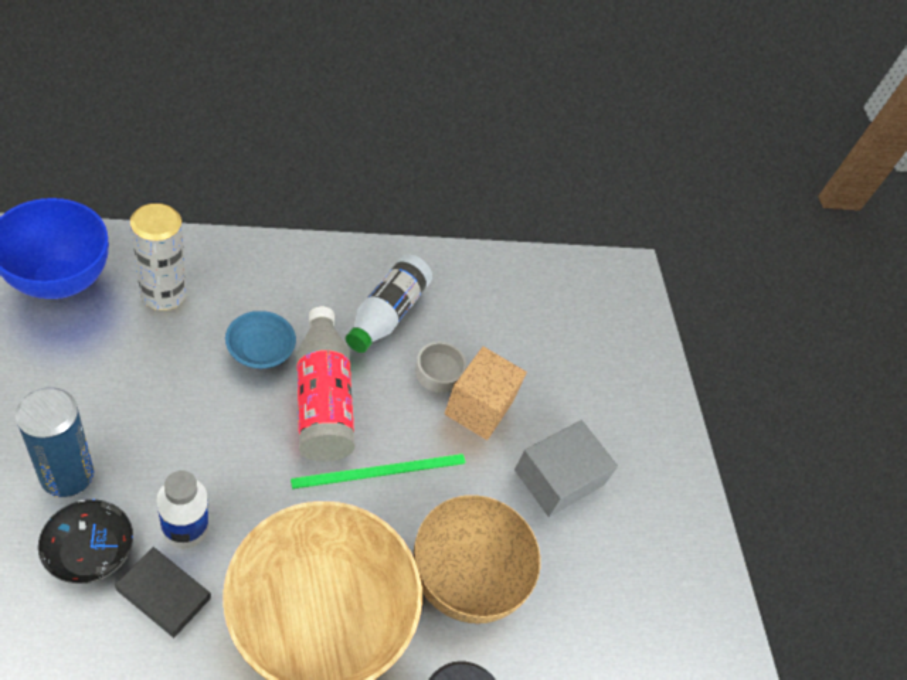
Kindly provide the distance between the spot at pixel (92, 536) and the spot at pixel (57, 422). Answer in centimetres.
14.4 cm
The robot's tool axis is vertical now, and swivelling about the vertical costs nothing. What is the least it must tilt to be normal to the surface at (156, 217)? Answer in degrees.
0 deg
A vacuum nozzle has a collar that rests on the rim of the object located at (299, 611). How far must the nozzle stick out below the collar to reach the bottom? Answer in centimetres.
7.1 cm
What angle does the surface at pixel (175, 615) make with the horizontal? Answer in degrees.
1 deg
